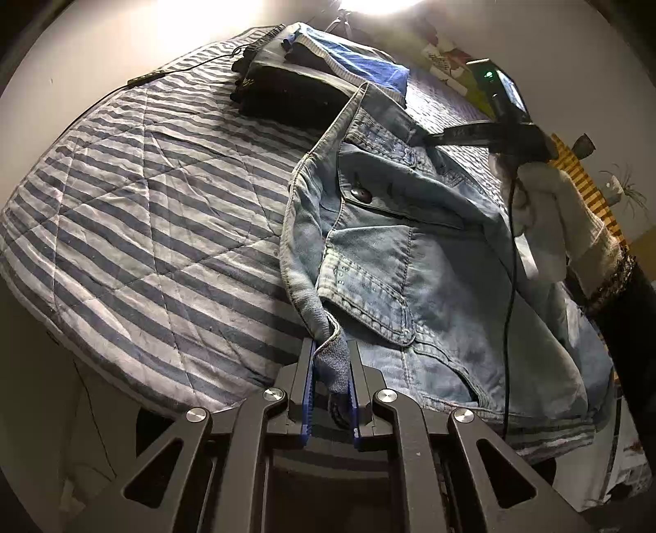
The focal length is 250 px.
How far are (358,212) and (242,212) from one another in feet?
0.343

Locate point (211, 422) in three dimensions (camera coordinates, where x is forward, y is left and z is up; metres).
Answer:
(0.066, 0.039, -0.046)

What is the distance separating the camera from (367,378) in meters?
0.093

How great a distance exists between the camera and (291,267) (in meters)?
0.147

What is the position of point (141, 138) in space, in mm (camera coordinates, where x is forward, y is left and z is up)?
(199, 223, 167)

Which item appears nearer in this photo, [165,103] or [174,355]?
[174,355]

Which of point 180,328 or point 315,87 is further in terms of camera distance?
point 315,87

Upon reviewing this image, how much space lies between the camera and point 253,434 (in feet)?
0.199

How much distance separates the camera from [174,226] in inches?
7.17

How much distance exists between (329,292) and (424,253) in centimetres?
12.2

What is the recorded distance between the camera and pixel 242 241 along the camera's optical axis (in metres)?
0.198

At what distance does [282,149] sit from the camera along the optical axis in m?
0.254

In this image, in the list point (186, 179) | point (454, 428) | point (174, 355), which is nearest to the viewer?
point (454, 428)

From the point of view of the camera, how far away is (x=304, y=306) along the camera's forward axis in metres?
0.135

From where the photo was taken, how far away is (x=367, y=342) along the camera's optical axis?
0.178 meters

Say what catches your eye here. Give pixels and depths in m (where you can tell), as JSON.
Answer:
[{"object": "dark button", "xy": [361, 195], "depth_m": 0.231}, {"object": "dark folded garment", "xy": [287, 94], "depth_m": 0.251}, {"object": "striped bed quilt", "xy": [135, 213], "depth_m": 0.172}, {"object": "black cable", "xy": [506, 328]}]

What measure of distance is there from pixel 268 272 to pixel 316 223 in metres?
0.053
